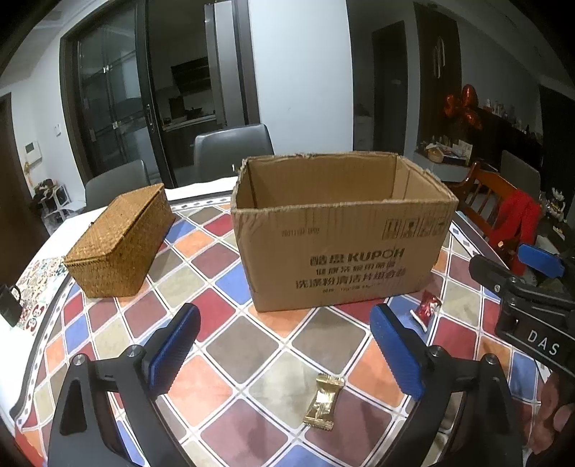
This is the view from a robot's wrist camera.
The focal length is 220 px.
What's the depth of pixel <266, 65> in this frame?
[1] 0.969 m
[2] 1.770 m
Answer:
[1] 0.969 m
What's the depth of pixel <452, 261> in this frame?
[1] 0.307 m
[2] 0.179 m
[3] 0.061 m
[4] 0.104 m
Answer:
[1] 0.307 m
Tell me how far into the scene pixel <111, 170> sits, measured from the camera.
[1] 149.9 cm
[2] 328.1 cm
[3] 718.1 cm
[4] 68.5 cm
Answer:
[4] 68.5 cm
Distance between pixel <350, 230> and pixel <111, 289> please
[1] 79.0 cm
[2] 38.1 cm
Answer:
[2] 38.1 cm
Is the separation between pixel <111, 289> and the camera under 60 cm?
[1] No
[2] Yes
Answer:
[2] Yes
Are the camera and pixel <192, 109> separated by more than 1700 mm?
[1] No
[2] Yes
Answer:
[2] Yes
